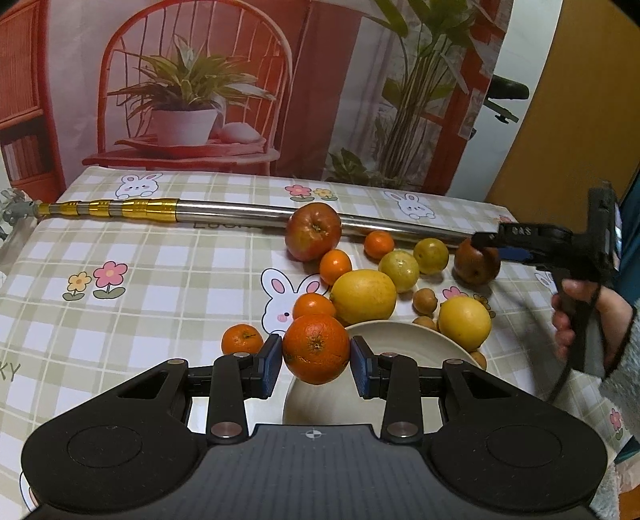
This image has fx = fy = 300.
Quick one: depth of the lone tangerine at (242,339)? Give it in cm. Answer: Roughly 22.4 cm
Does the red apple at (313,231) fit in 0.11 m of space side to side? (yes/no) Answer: Yes
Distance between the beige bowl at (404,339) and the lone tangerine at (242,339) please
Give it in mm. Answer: Roughly 149 mm
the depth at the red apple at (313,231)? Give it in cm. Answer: Roughly 30.5 cm
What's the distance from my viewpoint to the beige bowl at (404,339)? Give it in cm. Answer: Roughly 26.9 cm
